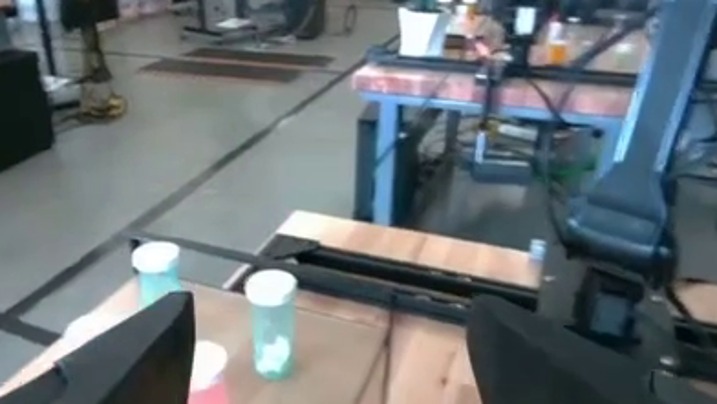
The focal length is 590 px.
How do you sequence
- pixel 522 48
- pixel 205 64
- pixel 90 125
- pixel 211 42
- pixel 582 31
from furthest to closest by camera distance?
pixel 211 42
pixel 205 64
pixel 90 125
pixel 582 31
pixel 522 48

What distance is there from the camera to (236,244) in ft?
8.004

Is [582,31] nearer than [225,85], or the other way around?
[582,31]

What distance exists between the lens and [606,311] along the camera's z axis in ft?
1.936

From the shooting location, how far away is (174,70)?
4.944m

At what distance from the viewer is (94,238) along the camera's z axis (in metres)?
2.436

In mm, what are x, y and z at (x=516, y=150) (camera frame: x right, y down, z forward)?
(699, -228, 2768)

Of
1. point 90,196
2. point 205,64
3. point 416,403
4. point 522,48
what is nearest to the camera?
point 416,403

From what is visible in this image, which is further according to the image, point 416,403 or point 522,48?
point 522,48

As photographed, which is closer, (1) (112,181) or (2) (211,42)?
(1) (112,181)

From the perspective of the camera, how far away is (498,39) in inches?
68.42

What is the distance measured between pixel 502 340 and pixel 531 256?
0.696 meters

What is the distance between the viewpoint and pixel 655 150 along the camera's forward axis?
554 millimetres

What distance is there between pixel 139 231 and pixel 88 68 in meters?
2.443

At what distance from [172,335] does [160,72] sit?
17.069 feet

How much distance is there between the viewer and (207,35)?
19.200 ft

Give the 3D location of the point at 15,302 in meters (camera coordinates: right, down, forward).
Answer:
(-1.242, 0.364, 2.001)

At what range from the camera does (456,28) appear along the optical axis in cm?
189.4

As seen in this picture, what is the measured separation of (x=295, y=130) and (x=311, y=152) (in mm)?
403

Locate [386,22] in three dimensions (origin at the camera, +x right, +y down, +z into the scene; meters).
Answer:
(0.272, -1.847, 6.245)

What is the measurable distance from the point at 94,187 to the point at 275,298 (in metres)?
2.881

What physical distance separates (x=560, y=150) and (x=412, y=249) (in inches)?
85.31

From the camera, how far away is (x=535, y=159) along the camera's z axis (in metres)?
2.688
